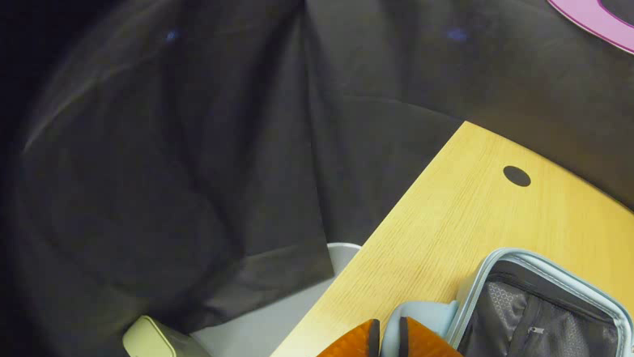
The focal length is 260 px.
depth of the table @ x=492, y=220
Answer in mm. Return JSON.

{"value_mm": 264}

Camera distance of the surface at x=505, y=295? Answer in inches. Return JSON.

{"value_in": 6.2}

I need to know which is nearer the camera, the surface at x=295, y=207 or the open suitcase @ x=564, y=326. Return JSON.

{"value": "open suitcase @ x=564, y=326"}

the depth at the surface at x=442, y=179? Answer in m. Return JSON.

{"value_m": 0.330}

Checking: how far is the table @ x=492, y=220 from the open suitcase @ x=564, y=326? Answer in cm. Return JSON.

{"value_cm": 17.8}

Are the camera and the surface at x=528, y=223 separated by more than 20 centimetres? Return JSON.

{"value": true}

